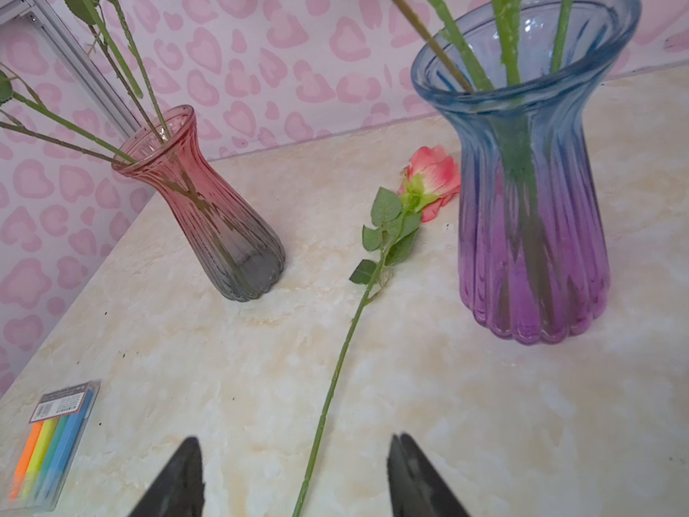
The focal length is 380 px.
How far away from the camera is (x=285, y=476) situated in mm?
328

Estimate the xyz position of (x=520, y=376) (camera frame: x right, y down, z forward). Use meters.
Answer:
(0.134, 0.086, 0.318)

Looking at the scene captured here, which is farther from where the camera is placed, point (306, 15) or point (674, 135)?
point (306, 15)

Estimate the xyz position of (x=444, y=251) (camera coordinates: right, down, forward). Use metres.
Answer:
(0.103, -0.007, 0.419)

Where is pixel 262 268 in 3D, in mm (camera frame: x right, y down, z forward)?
(-103, 11, 449)

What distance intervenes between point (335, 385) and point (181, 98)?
0.642m

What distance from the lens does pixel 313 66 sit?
23.73 inches

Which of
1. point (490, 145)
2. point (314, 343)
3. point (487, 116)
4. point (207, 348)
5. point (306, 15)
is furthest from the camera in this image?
point (306, 15)

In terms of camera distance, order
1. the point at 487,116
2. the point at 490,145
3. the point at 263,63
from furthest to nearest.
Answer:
1. the point at 263,63
2. the point at 490,145
3. the point at 487,116

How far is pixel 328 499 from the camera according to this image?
0.307 metres

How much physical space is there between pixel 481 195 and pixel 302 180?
15.29 inches

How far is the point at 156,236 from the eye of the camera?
2.175ft

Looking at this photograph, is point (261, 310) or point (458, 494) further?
point (261, 310)

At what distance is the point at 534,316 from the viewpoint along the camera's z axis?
30.1 cm

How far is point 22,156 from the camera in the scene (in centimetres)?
62.1

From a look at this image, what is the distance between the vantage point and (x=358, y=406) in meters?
0.345

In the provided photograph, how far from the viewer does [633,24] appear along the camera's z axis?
0.575ft

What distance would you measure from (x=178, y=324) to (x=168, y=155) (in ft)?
0.820

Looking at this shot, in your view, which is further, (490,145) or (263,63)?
(263,63)

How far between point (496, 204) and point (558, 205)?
0.110ft

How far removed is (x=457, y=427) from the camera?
0.311 metres

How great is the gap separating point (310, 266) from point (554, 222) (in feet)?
0.932

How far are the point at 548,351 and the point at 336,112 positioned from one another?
48.5 centimetres
